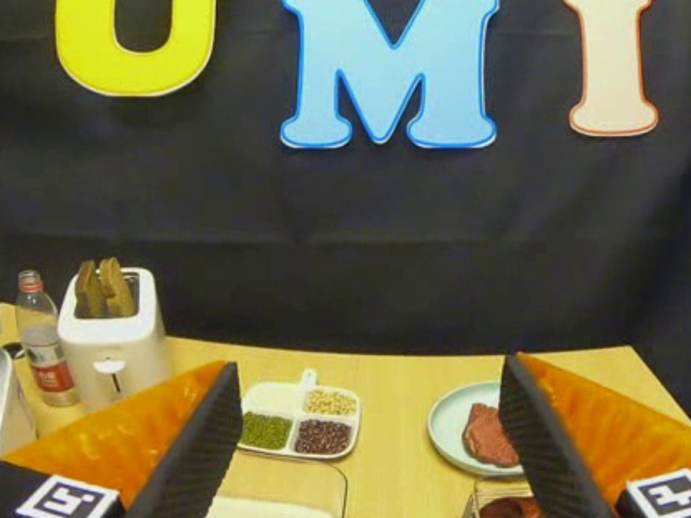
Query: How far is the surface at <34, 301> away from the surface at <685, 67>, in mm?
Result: 1087 mm
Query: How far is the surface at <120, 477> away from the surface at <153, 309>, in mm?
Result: 574 mm
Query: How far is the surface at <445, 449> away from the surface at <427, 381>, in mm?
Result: 176 mm
